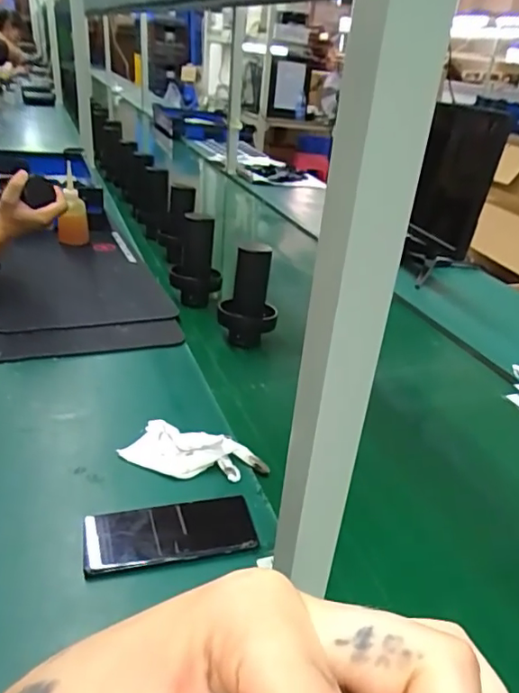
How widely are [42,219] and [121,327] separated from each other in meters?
0.203

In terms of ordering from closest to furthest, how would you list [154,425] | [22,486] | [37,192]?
1. [22,486]
2. [154,425]
3. [37,192]

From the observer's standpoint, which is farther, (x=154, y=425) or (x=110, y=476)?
(x=154, y=425)

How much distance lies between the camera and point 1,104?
2.501 m

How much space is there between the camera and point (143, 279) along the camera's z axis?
1.062 metres

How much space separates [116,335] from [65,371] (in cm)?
11.4

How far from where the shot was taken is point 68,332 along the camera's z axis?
86.0 cm

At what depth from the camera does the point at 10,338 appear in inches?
32.22

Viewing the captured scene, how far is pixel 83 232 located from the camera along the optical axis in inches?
46.65

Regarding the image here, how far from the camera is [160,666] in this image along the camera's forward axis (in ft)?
0.393

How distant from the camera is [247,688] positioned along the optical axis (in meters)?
0.109

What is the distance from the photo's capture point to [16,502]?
54.4 centimetres

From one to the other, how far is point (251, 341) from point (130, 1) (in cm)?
210.0

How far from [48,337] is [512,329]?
89.9 centimetres

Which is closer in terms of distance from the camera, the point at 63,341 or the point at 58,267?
the point at 63,341

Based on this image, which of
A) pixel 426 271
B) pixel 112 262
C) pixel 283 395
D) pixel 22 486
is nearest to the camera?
pixel 22 486

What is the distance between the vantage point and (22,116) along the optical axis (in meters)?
2.526

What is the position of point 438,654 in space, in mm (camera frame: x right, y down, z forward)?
(38, 65, 109)

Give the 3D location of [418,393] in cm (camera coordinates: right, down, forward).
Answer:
(24.4, 7.2, 82.3)

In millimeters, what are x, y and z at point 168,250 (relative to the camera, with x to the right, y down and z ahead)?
(-193, -205, 1214)

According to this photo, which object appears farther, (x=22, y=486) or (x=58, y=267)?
(x=58, y=267)

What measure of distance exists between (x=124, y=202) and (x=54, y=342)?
2.453ft

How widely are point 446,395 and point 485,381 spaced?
0.084 meters
